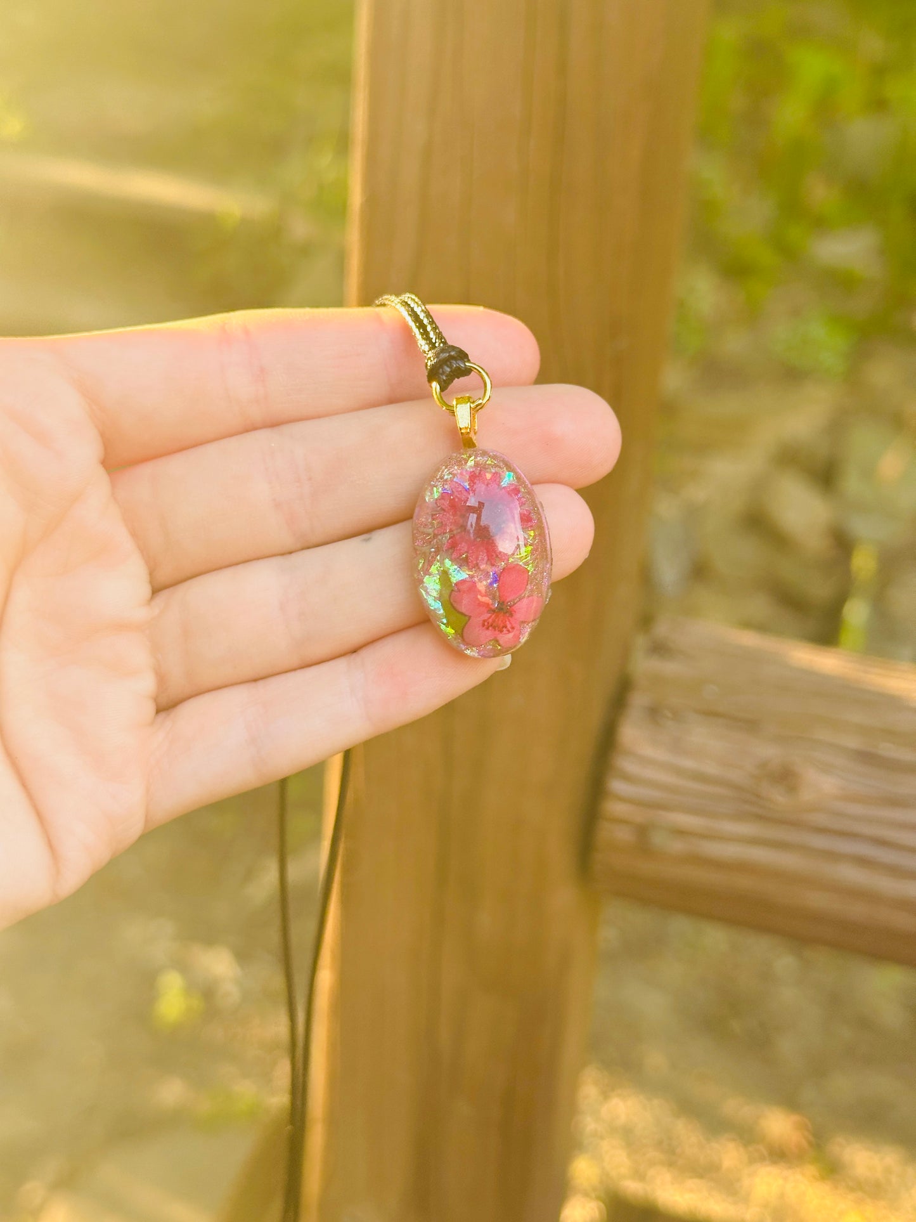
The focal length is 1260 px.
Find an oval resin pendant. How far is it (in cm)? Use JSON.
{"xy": [482, 553], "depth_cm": 18.2}
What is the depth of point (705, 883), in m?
0.186
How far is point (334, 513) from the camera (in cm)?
18.6
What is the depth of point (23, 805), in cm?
17.9
